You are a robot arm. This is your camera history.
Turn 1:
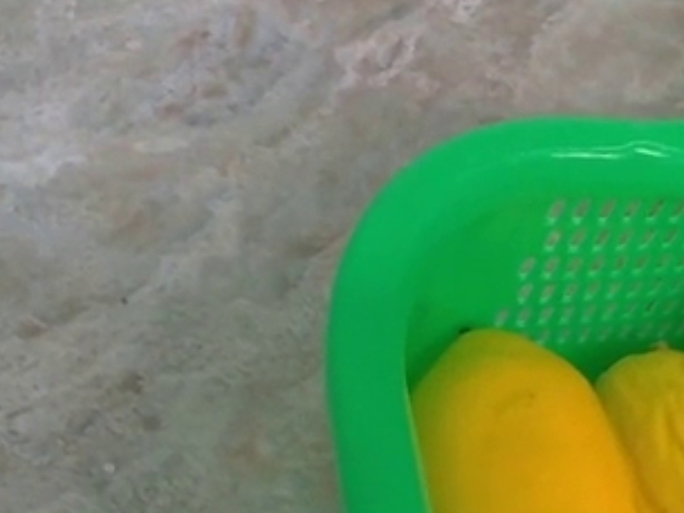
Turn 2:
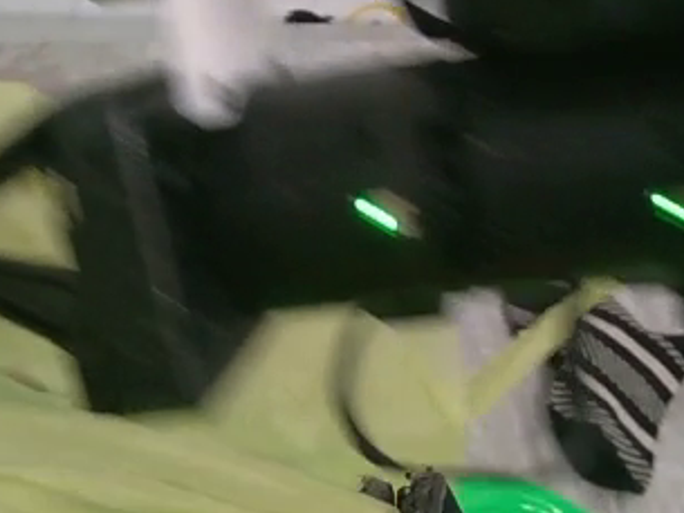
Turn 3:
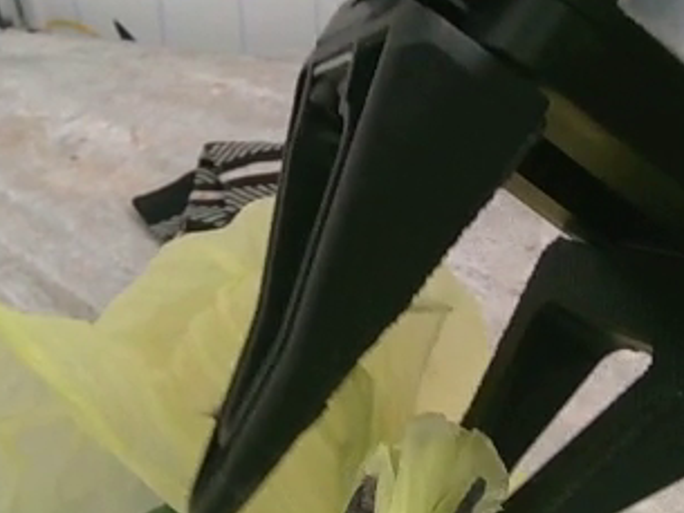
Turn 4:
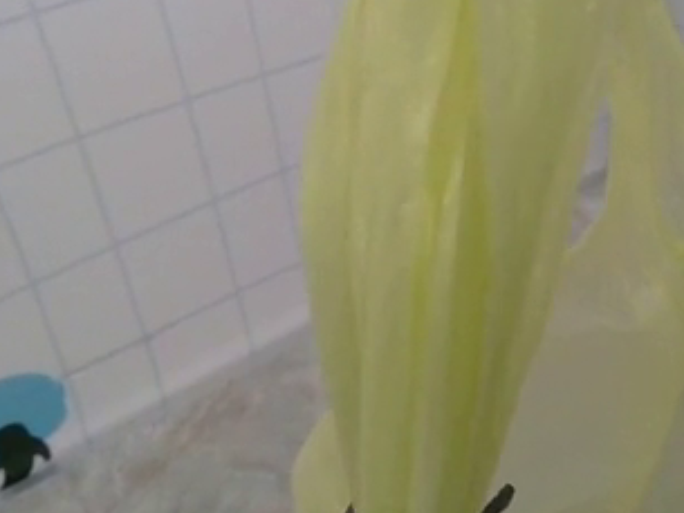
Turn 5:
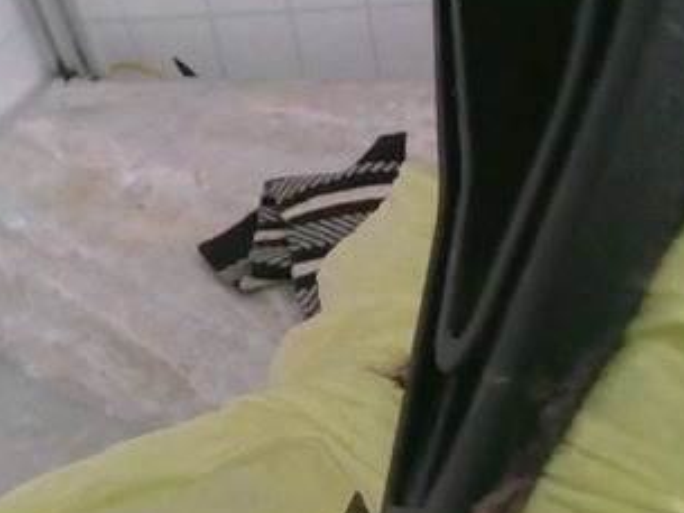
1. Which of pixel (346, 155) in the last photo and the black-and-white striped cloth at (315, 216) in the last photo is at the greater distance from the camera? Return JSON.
{"answer": "pixel (346, 155) in the last photo"}
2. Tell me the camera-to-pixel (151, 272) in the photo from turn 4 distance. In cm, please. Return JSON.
{"answer_cm": 64.1}
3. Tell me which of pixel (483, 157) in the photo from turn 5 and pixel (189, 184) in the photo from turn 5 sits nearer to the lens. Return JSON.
{"answer": "pixel (483, 157) in the photo from turn 5"}
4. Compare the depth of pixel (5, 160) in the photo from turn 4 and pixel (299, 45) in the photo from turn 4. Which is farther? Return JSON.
{"answer": "pixel (299, 45) in the photo from turn 4"}
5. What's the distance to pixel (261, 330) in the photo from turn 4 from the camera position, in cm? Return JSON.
{"answer_cm": 70.7}
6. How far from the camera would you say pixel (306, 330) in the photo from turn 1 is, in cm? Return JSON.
{"answer_cm": 28.5}
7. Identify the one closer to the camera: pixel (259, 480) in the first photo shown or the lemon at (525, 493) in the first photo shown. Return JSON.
{"answer": "lemon at (525, 493) in the first photo shown"}
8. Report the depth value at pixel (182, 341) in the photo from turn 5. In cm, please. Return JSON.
{"answer_cm": 48.6}
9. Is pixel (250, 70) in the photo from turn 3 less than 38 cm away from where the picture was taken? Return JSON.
{"answer": false}
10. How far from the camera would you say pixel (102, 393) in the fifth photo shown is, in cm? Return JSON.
{"answer_cm": 46.8}
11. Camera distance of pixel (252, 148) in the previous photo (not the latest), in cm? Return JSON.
{"answer_cm": 65.9}
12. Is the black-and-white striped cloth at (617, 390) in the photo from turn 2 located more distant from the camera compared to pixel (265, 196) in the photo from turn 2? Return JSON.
{"answer": true}
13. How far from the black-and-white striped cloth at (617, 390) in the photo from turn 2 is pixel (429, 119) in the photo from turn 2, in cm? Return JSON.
{"answer_cm": 40.3}
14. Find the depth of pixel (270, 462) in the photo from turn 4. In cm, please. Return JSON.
{"answer_cm": 55.6}
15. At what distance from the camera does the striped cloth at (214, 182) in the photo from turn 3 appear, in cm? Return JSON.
{"answer_cm": 53.9}
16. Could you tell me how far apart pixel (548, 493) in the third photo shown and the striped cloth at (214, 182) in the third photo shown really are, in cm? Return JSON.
{"answer_cm": 43.3}
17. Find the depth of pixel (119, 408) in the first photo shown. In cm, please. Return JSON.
{"answer_cm": 26.3}
